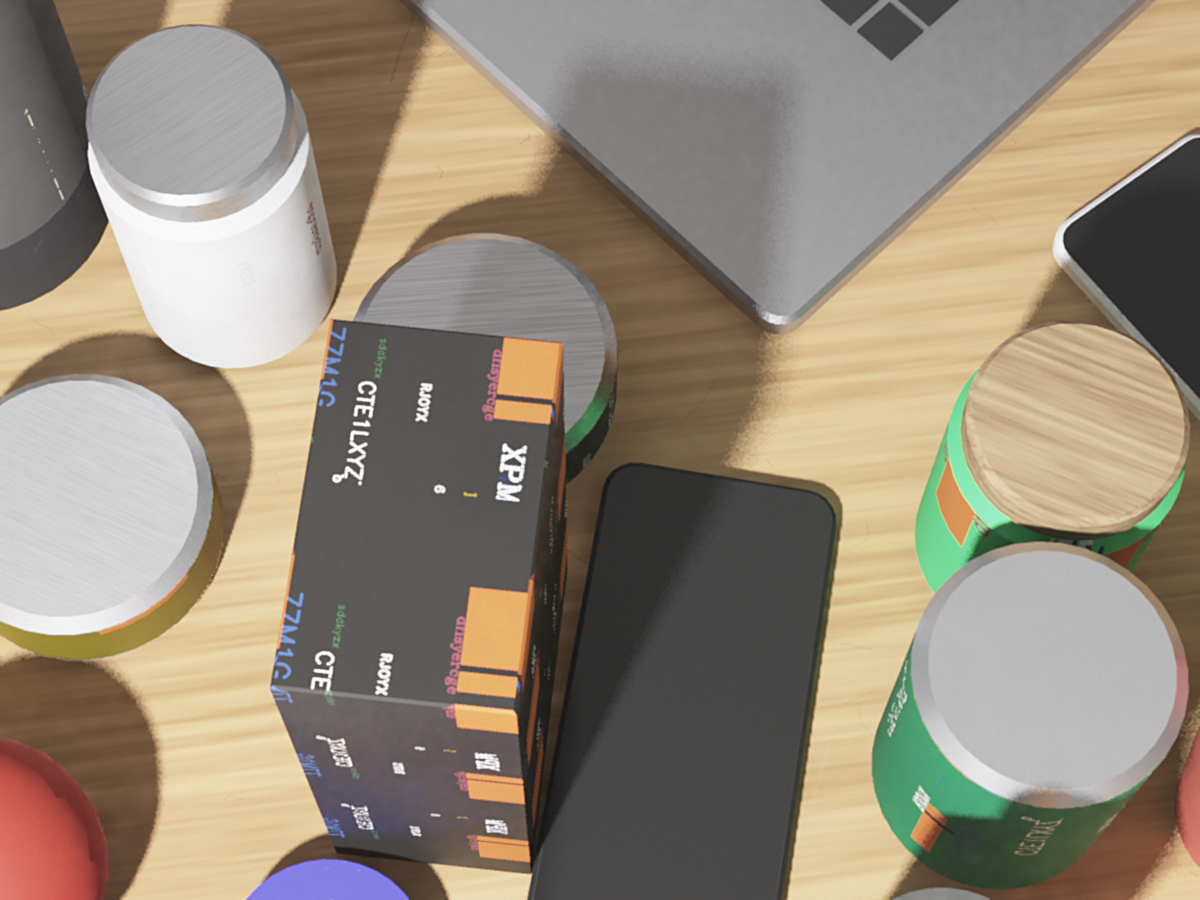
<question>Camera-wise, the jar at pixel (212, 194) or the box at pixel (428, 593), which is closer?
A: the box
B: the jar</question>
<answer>A</answer>
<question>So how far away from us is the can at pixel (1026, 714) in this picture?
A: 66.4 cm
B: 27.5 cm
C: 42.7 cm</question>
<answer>A</answer>
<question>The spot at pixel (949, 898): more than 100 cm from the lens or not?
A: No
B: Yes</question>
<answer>A</answer>
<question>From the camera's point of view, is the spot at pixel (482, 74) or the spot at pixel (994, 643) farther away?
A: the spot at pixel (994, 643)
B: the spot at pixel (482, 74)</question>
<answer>B</answer>
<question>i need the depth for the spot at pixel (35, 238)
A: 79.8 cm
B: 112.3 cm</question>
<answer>A</answer>
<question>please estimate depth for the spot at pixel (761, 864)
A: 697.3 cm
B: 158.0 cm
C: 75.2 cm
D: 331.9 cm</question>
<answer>C</answer>
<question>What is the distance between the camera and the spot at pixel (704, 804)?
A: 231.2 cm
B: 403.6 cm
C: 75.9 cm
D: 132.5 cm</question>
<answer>C</answer>
